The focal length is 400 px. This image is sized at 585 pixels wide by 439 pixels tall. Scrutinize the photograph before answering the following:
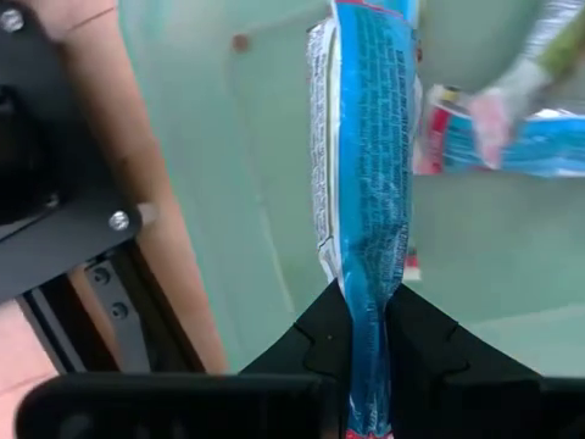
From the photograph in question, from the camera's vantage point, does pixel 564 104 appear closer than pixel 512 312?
Yes

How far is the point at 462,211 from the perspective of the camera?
191 mm

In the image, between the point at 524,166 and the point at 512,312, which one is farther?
the point at 512,312

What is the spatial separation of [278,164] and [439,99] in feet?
0.268

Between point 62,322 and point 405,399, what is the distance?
0.196 meters

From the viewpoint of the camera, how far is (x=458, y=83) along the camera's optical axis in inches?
7.06

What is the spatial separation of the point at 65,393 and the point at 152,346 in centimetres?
17.8

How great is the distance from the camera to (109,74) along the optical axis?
209mm

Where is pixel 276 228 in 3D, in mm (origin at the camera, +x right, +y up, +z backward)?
(-8, -5, -209)

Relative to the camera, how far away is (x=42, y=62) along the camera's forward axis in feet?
0.617

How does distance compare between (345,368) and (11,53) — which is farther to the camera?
(11,53)

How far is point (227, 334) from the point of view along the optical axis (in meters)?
0.223

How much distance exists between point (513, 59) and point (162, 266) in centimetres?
20.4

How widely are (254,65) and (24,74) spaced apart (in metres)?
0.107

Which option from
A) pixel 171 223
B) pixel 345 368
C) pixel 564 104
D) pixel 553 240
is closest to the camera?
pixel 345 368

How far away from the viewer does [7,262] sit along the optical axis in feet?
0.654

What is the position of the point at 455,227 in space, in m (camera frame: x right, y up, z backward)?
(0.081, -0.004, -0.193)

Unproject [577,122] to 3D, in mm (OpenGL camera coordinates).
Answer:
(110, 38, -147)

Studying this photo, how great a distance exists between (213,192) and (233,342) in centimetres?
8.5

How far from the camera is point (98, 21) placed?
20.4 centimetres

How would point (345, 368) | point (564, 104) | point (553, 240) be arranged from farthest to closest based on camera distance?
point (553, 240), point (564, 104), point (345, 368)

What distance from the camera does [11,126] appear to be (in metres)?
0.184

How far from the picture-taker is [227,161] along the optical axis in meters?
0.205
